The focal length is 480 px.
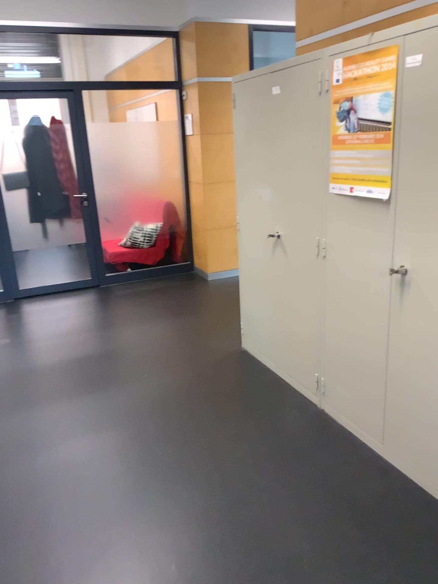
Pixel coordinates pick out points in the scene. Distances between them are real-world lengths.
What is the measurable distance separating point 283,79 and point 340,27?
63 centimetres

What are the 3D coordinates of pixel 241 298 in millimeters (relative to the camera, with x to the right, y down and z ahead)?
(170, 95, 3432)

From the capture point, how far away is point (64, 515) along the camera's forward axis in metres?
2.06

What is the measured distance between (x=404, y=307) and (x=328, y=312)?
0.54m

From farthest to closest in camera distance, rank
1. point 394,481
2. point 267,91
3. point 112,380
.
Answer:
point 112,380 > point 267,91 > point 394,481

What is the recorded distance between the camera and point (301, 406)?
2816 mm

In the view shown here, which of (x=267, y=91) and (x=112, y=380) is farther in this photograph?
(x=112, y=380)

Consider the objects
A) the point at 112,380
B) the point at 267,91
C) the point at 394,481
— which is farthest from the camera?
the point at 112,380

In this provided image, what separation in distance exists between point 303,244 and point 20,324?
9.55 ft

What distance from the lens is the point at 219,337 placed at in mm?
3855

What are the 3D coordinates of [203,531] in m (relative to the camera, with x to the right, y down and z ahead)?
(-0.06, 0.99, 1.94)

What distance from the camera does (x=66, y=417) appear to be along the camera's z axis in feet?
9.22

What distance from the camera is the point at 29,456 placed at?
8.10 feet

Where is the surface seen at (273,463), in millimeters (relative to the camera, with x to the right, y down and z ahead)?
(270, 861, 2326)

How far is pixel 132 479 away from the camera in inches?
89.1

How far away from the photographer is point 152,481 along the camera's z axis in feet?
7.36

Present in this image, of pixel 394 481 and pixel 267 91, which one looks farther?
pixel 267 91

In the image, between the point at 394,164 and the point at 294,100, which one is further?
the point at 294,100

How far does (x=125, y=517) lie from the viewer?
2029 millimetres

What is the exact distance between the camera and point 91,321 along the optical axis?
170 inches

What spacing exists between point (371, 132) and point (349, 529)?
164cm

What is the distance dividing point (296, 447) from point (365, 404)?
1.34 ft

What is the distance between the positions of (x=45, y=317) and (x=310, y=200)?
3.00 meters
